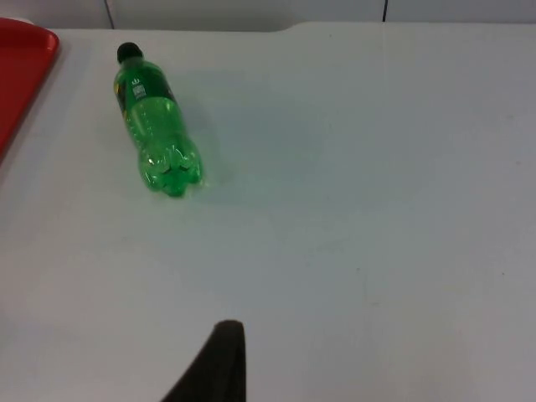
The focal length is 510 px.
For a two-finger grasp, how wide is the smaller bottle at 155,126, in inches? 2.3 in or so.
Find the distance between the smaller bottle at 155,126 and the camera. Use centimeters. Estimated at 52.1 cm.
